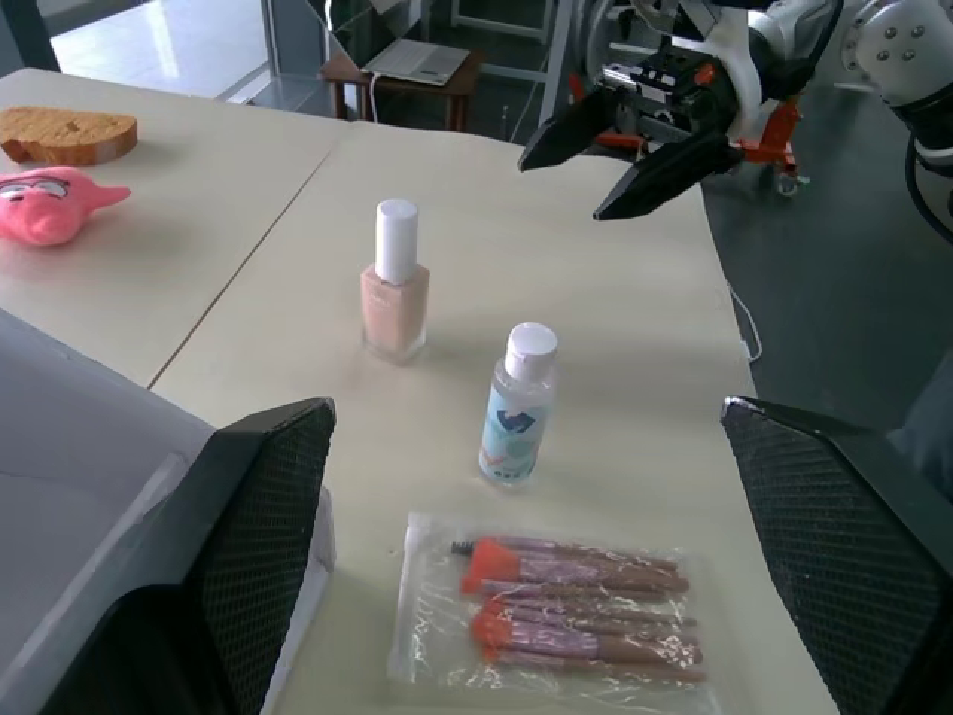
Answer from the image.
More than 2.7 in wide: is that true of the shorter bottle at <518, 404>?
nope
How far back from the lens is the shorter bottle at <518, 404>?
11 in
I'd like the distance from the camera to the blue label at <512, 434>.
12 in
